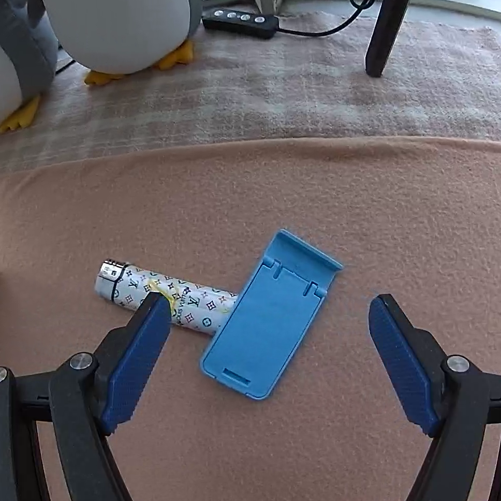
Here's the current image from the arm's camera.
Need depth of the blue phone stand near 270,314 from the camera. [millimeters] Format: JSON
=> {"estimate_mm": 143}
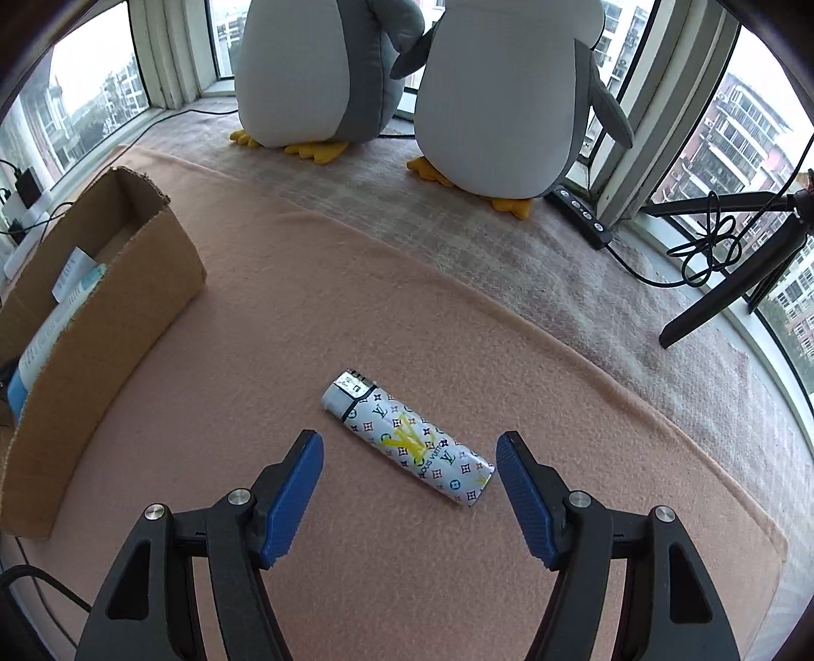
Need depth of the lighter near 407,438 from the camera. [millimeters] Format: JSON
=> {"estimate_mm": 130}
